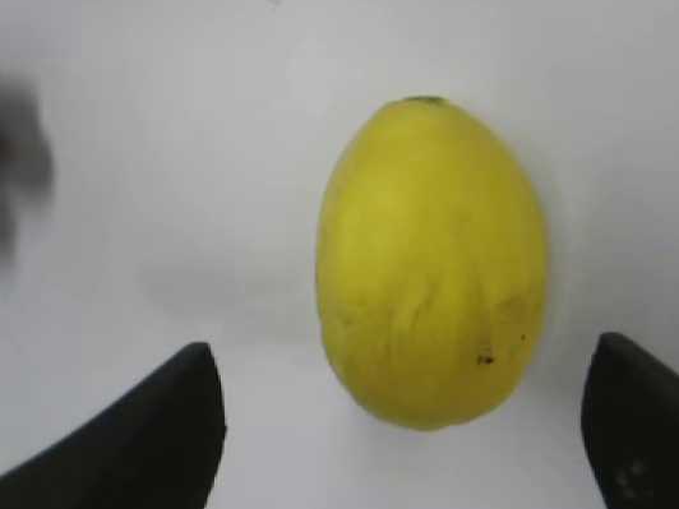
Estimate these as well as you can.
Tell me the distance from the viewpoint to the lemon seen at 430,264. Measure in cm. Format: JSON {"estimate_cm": 12.1}
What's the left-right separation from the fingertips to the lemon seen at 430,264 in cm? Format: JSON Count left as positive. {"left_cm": -0.5}
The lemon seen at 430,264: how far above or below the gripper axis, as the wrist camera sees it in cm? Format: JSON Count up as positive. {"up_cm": 2.2}
